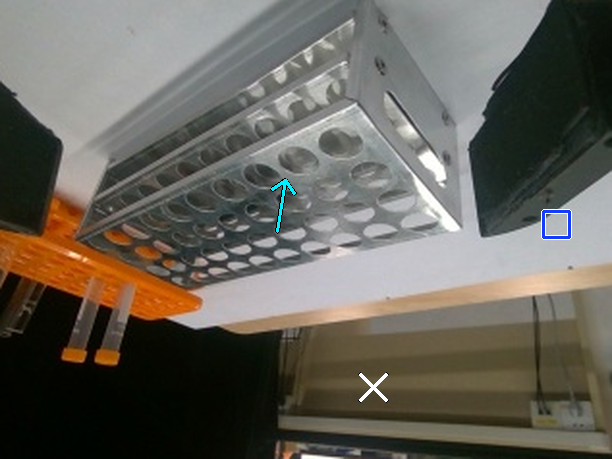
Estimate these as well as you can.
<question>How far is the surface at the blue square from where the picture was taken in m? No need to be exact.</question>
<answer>0.33 meters</answer>
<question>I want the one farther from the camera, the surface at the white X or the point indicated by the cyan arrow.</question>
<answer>the surface at the white X</answer>
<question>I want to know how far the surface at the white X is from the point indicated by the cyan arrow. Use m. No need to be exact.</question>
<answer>1.73 meters</answer>
